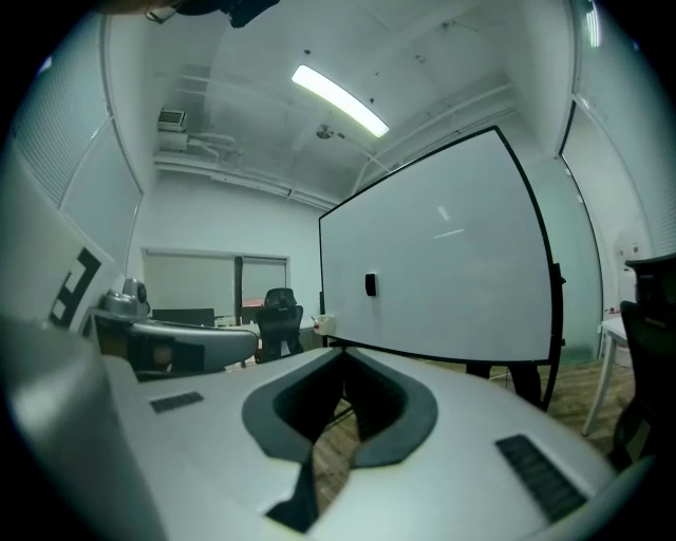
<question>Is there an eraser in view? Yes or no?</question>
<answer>yes</answer>
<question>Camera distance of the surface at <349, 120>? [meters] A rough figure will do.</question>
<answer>1.8</answer>
